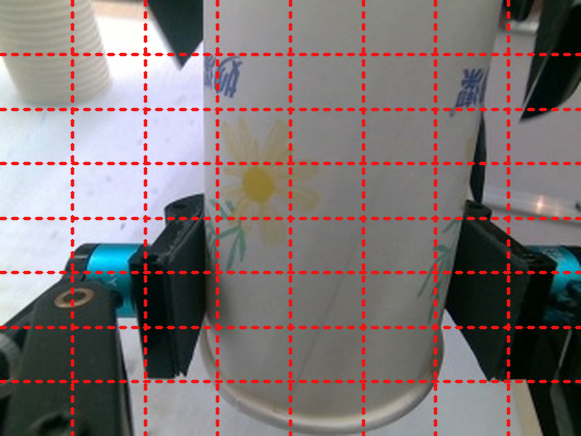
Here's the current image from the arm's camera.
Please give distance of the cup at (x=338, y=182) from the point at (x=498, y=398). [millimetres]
They're about 153 millimeters apart.

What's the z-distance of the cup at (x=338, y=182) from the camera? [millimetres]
Maybe 62 millimeters.

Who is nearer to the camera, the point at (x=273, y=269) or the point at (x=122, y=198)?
The point at (x=273, y=269) is the nearer one.

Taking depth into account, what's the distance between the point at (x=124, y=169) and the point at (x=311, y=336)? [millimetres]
221 millimeters or so.

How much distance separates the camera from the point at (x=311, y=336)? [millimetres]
About 72 millimeters.

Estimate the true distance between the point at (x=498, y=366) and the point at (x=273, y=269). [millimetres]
Close to 46 millimeters.

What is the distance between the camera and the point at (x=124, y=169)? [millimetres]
Around 256 millimeters.

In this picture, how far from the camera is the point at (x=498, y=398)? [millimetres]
It's about 165 millimeters away.

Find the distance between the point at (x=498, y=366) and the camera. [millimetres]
About 74 millimeters.

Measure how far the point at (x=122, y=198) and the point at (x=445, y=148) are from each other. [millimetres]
Somewhere around 215 millimeters.

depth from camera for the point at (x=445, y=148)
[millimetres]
Depth: 62 millimeters.

